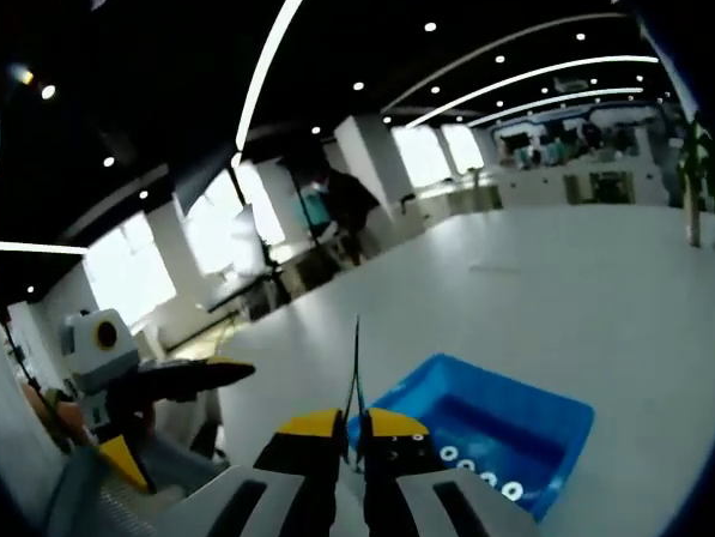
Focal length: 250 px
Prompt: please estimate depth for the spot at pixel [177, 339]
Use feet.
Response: 11.1 feet

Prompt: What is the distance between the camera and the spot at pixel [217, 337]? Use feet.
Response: 10.4 feet

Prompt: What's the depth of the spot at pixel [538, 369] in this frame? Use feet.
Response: 0.7 feet

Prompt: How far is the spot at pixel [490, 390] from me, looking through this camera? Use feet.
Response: 0.6 feet

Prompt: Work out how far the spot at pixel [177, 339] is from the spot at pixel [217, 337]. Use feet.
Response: 3.4 feet

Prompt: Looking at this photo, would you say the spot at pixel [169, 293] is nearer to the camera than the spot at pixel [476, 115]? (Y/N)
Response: Y

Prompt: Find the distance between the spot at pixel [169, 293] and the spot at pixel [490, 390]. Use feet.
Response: 14.7 feet

